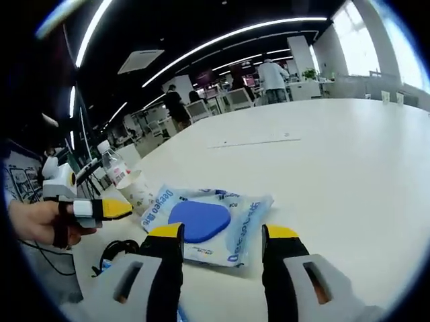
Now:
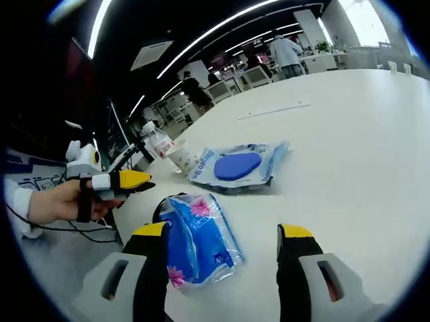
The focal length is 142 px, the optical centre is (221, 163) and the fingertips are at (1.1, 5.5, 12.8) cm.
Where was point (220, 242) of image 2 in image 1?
out of view
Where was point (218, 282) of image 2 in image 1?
out of view
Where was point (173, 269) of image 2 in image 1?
out of view
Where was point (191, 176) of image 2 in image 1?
[143, 220]
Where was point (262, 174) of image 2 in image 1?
[229, 248]
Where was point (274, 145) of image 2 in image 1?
[251, 200]
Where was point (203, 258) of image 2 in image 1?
out of view
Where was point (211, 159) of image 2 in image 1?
[168, 202]
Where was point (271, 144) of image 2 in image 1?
[246, 197]
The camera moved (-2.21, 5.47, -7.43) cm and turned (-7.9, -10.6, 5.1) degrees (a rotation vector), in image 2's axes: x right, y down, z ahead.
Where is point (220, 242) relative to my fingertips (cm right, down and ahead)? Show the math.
In image 1: out of view, so can't triangulate
Estimated depth ~ 15.4 cm
Right of the camera ~ -0.1 cm
Down from the camera ~ 9.7 cm
Offset = (right, down, depth) - fingertips = (-0.1, 9.7, 15.4) - (1.1, 5.5, 12.8) = (-1.2, 4.2, 2.6) cm
Between the fingers? no
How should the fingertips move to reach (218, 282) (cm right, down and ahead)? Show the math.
In image 1: out of view, so can't triangulate
Estimated depth ~ 12.5 cm
Right of the camera ~ -0.3 cm
Down from the camera ~ 14.4 cm
Offset = (right, down, depth) - fingertips = (-0.3, 14.4, 12.5) - (1.1, 5.5, 12.8) = (-1.4, 8.9, -0.3) cm
Between the fingers? no
